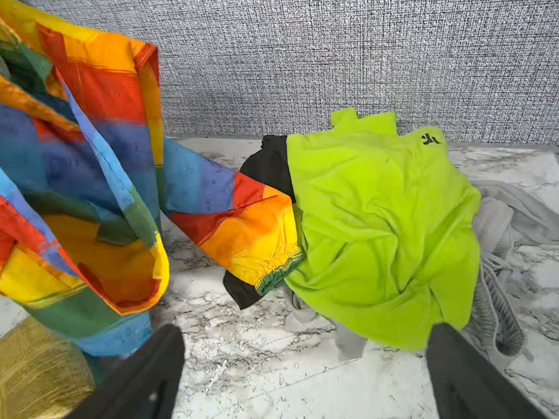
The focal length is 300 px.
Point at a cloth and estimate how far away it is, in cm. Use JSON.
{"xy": [384, 274], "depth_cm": 34.2}
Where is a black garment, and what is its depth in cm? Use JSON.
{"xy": [267, 166], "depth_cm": 51.1}
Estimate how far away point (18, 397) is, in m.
0.30
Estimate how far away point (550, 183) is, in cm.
51.1
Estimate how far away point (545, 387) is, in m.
0.32
